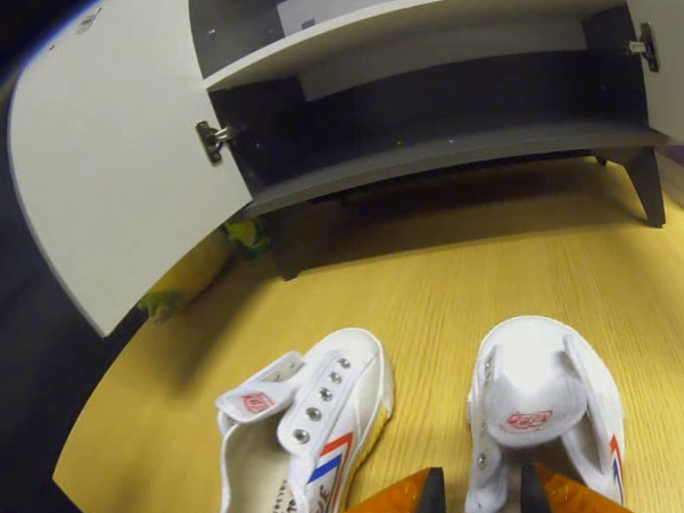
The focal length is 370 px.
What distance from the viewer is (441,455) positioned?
19.0 cm

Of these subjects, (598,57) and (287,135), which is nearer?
(598,57)

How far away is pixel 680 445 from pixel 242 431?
0.255 metres

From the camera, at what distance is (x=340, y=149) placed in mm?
551

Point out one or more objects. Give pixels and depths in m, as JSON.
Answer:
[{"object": "shoe cabinet", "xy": [445, 149], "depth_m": 0.343}]

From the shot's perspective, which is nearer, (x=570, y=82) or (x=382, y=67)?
(x=570, y=82)

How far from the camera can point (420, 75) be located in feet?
1.750

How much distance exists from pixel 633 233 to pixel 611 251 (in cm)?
5.0

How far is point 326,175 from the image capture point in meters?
0.410

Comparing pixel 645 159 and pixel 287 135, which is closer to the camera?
pixel 645 159

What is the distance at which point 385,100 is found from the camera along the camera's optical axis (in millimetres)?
576

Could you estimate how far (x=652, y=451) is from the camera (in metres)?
0.120

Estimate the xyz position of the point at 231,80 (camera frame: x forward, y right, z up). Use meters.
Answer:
(0.388, -0.155, 0.242)

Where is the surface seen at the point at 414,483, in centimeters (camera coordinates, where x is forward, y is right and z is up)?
(11.5, 2.1, -10.0)

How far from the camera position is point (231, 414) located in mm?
177

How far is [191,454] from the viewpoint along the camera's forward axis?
0.945 feet

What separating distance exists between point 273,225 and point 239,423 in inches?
13.30

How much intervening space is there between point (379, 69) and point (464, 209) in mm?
320
